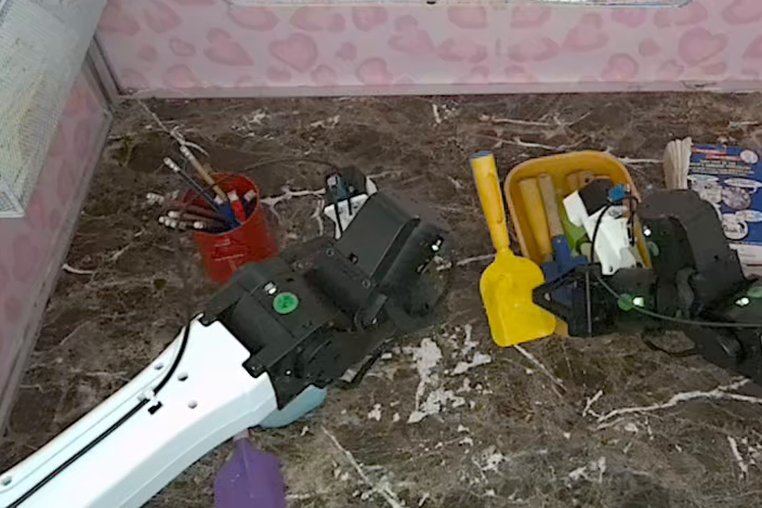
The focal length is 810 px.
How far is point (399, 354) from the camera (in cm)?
96.1
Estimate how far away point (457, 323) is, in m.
0.985
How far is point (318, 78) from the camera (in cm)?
126.6
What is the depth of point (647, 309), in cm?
73.5
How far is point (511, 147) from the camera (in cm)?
116.7
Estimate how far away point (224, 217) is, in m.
0.990
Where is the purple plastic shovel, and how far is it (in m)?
(251, 485), 0.861 m
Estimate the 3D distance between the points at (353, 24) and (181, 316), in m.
0.471
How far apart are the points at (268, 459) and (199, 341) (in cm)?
44.6
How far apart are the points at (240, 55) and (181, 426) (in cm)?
84.7
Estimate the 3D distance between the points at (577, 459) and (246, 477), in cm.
35.7
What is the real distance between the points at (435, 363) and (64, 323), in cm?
46.0
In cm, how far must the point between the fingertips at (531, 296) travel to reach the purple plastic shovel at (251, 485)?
36.0
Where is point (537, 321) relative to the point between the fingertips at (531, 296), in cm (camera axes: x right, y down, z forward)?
0.6, 2.6, 0.2
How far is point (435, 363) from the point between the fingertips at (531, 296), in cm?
17.5
